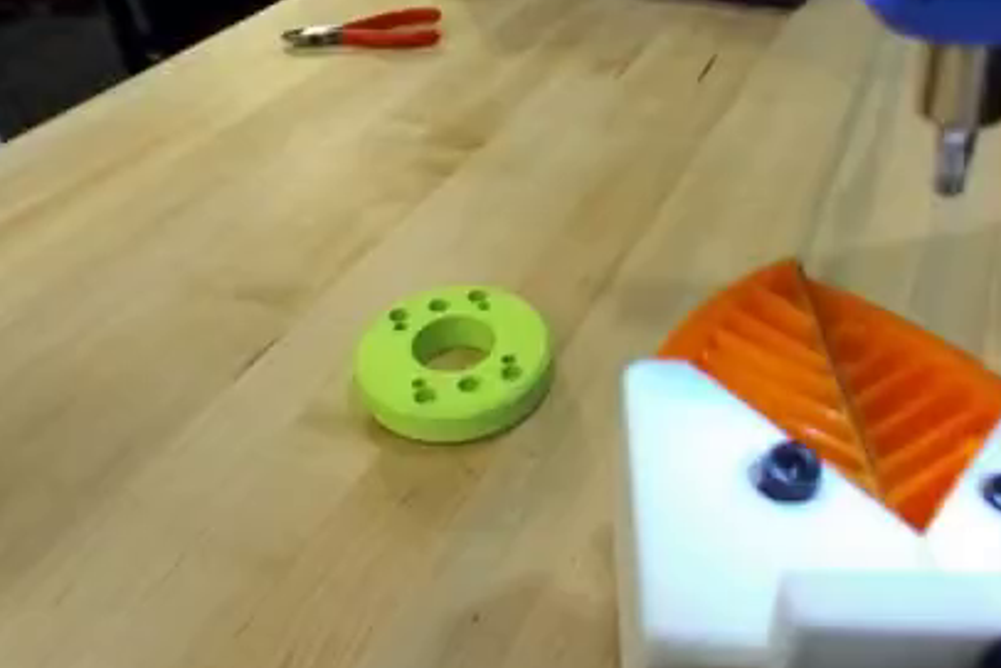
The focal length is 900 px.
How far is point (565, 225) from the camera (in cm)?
51.8
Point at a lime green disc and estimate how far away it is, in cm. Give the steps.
Location: (454, 348)
Endpoints: (356, 364), (548, 364)
Span in the image = 548 - 356 = 192 px
Real span: about 8.6 cm
Distance = focal length * real span / span in the image = 900 * 8.6 / 192 = 40.3 cm
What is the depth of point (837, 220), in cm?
51.3
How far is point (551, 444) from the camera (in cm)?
38.2
